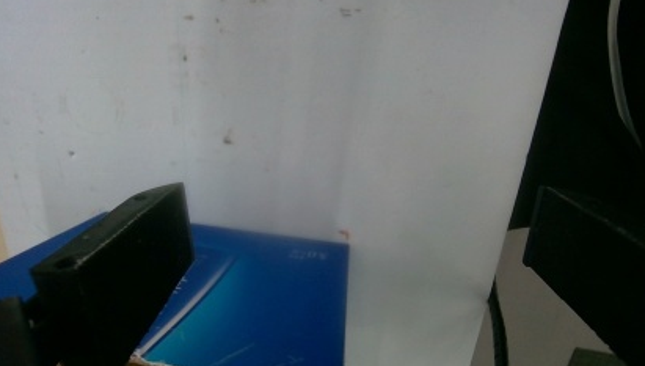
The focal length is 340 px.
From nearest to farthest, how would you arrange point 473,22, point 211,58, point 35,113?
point 473,22, point 211,58, point 35,113

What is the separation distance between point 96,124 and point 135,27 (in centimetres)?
9.6

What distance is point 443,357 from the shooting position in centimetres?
35.6

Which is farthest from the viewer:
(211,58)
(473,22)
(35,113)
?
(35,113)

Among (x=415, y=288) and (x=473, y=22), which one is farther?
(x=415, y=288)

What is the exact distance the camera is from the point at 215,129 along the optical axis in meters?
0.301

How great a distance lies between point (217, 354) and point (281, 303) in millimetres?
55

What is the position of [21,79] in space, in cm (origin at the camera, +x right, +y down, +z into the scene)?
(-26.9, -9.2, 30.3)

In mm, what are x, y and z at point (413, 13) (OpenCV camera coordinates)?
(69, -129, 259)

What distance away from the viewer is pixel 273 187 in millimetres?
312

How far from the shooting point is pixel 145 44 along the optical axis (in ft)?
0.933

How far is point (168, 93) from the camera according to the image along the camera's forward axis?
295 mm

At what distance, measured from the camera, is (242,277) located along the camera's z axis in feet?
0.856

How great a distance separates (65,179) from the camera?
330 millimetres

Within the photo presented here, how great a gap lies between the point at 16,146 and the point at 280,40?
27.5cm

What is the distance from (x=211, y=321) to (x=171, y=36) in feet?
0.737

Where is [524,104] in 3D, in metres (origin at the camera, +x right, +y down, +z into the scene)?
(0.163, -0.063, 0.272)

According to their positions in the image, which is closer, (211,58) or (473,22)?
(473,22)

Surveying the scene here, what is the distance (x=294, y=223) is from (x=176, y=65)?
0.172 m

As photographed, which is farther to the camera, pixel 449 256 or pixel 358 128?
pixel 449 256

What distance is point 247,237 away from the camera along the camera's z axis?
12.41 inches

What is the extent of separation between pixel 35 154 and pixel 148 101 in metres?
0.132

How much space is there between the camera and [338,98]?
283 mm
